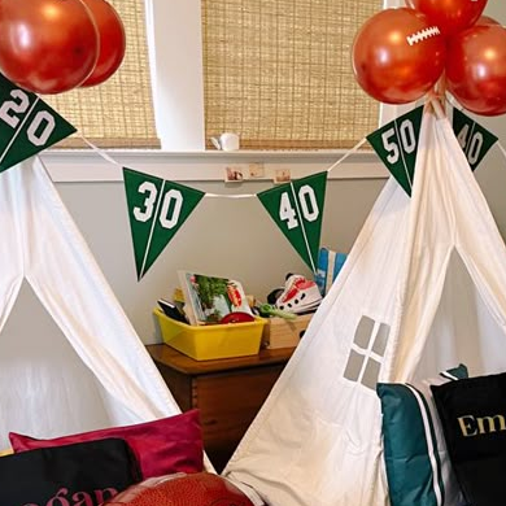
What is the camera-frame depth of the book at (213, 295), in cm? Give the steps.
Opposite edges: (182, 299), (249, 299)
Actual size across the line of sight ≈ 25.0 cm
Size in the image = 249 - 182 = 67 px
Focal length ≈ 910 px
Depth = focal length · actual size / size in the image = 910 · 25.0 / 67 = 339.6 cm
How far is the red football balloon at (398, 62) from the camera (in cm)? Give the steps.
Opposite edges: (398, 7), (398, 106)
Actual size across the line of sight ≈ 27.8 cm
Size in the image = 106 - 7 = 99 px
Depth = focal length · actual size / size in the image = 910 · 27.8 / 99 = 255.5 cm
